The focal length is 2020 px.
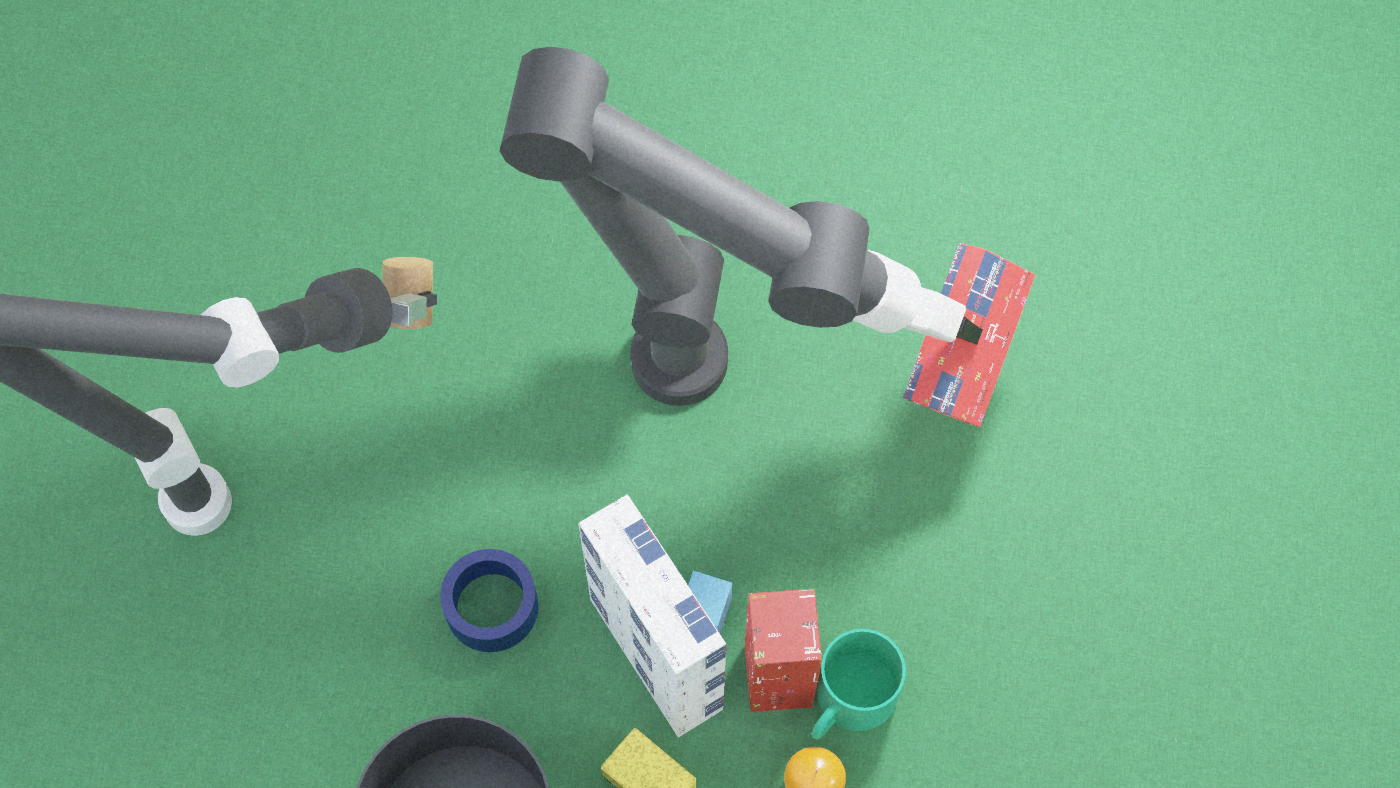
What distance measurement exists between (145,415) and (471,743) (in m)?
0.483

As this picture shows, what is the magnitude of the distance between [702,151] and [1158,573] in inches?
28.99

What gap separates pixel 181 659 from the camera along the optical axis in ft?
7.198

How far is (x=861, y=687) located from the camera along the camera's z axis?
2.179m

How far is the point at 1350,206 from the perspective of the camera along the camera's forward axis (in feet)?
7.934

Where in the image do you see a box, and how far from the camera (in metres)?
(782, 649), 2.007 metres

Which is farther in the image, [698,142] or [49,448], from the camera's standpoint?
[698,142]

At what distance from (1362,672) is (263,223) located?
53.36 inches

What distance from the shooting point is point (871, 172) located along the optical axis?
243.6 centimetres

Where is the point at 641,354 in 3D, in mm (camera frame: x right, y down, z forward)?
(-67, -45, 2301)

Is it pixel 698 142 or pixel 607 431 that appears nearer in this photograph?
pixel 607 431

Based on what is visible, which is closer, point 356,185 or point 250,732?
point 250,732

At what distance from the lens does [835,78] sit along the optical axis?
8.165 feet

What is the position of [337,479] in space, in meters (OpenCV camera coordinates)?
(-0.409, 0.096, 2.277)

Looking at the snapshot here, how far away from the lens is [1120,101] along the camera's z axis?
2.476 metres

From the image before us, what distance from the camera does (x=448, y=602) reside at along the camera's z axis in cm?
217.0

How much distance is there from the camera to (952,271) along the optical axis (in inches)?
83.91

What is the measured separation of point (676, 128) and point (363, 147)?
1.248ft
